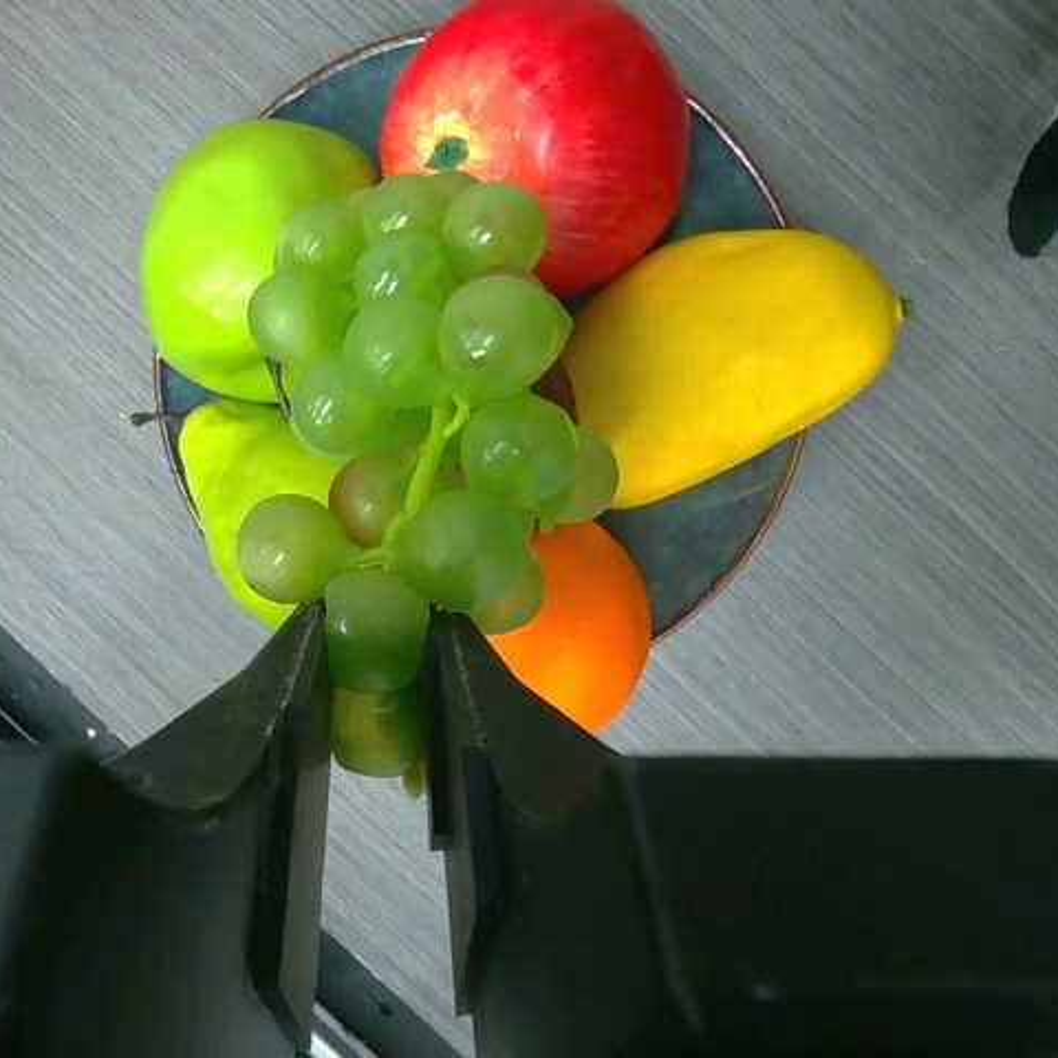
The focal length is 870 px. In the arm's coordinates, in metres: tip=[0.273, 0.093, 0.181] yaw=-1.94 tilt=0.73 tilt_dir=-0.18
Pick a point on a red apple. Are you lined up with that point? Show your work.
Red apple: pixel (543, 100)
Going straight down, the gripper lands at: (386, 632)
Offset right in the picture ≈ 0.022 m
Offset up in the picture ≈ 0.108 m
Picture right, in the arm's axes = (cos(yaw), sin(yaw)) = (cos(-1.94), sin(-1.94)) = (-0.361, -0.933)
Picture up, in the arm's axes = (-sin(yaw), cos(yaw)) = (0.933, -0.361)
Move = offset right × picture right + offset up × picture up = 0.022 × (-0.361, -0.933) + 0.108 × (0.933, -0.361) = (0.093, -0.060) m
Goal = tip + move = (0.273, 0.093) + (0.093, -0.060) = (0.366, 0.033) m
Length of the move = √(0.093² + (-0.060)²) = 0.111 m
Lined up (within 0.02 m)? 0.111 ≥ 0.02, so no
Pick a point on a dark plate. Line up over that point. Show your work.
Dark plate: pixel (741, 541)
Going straight down, the gripper lands at: (386, 632)
Offset right in the picture ≈ 0.088 m
Offset up in the picture ≈ -0.006 m (measured in the arm's xy plane; from this camera angle, the point appears above the landing spot)
Picture right, in the arm's axes = (cos(yaw), sin(yaw)) = (cos(-1.94), sin(-1.94)) = (-0.361, -0.933)
Picture up, in the arm's axes = (-sin(yaw), cos(yaw)) = (0.933, -0.361)
Move = offset right × picture right + offset up × picture up = 0.088 × (-0.361, -0.933) + (-0.006) × (0.933, -0.361) = (-0.037, -0.080) m
Goal = tip + move = (0.273, 0.093) + (-0.037, -0.080) = (0.236, 0.013) m
Length of the move = √((-0.037)² + (-0.080)²) = 0.088 m
Lined up before moving (within 0.02 m)? 0.088 ≥ 0.02, so no
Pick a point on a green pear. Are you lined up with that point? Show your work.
Green pear: pixel (234, 474)
Going straight down, the gripper lands at: (386, 632)
Offset right in the picture ≈ -0.064 m
Offset up in the picture ≈ 0.016 m
Picture right, in the arm's axes = (cos(yaw), sin(yaw)) = (cos(-1.94), sin(-1.94)) = (-0.361, -0.933)
Picture up, in the arm's axes = (-sin(yaw), cos(yaw)) = (0.933, -0.361)
Move = offset right × picture right + offset up × picture up = -0.064 × (-0.361, -0.933) + 0.016 × (0.933, -0.361) = (0.038, 0.054) m
Goal = tip + move = (0.273, 0.093) + (0.038, 0.054) = (0.311, 0.147) m
Length of the move = √(0.038² + 0.054²) = 0.066 m
Lined up (within 0.02 m)? 0.066 ≥ 0.02, so no
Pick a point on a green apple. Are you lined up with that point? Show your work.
Green apple: pixel (223, 210)
Going straight down, the gripper lands at: (386, 632)
Offset right in the picture ≈ -0.058 m
Offset up in the picture ≈ 0.087 m
Picture right, in the arm's axes = (cos(yaw), sin(yaw)) = (cos(-1.94), sin(-1.94)) = (-0.361, -0.933)
Picture up, in the arm's axes = (-sin(yaw), cos(yaw)) = (0.933, -0.361)
Move = offset right × picture right + offset up × picture up = -0.058 × (-0.361, -0.933) + 0.087 × (0.933, -0.361) = (0.102, 0.023) m
Goal = tip + move = (0.273, 0.093) + (0.102, 0.023) = (0.375, 0.116) m
Length of the move = √(0.102² + 0.023²) = 0.105 m
Lined up (within 0.02 m)? 0.105 ≥ 0.02, so no
